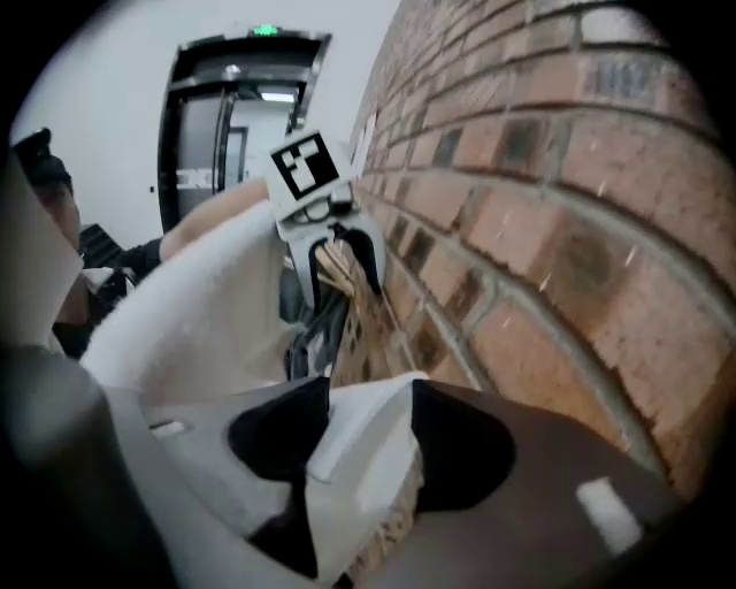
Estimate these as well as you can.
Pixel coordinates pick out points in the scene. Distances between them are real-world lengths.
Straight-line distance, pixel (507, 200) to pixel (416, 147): 0.203 m.
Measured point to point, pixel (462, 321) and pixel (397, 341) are 0.111 m apart.
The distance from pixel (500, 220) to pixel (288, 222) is 0.199 m.
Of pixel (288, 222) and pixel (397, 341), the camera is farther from pixel (397, 341).
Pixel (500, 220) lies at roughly 0.099 m from the camera.
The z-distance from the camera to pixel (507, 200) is 0.092 m.
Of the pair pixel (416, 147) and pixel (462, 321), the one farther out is pixel (416, 147).
